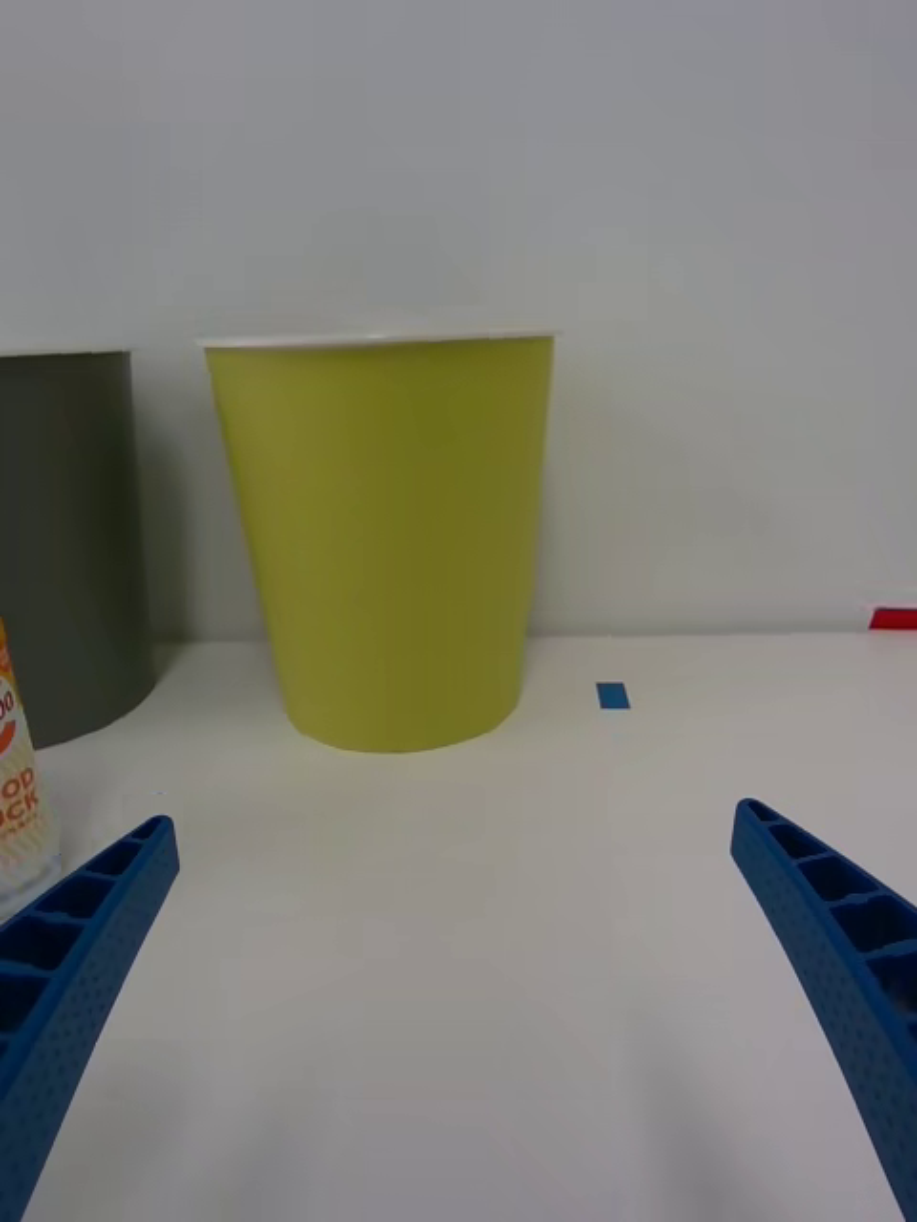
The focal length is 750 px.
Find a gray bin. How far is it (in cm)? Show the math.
Pixel: (67, 541)
Endpoints: (54, 356), (85, 733)
Size in the image = sqrt((85 - 54)**2 + (733 - 356)**2) = 378 px
Physical size ~ 22.7 cm
Depth = focal length * physical size / size in the image = 750 * 22.7 / 378 = 45.0 cm
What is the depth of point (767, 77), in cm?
46.0
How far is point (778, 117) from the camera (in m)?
0.468
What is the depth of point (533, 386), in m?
0.392
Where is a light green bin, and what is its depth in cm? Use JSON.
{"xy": [390, 541], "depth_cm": 38.7}
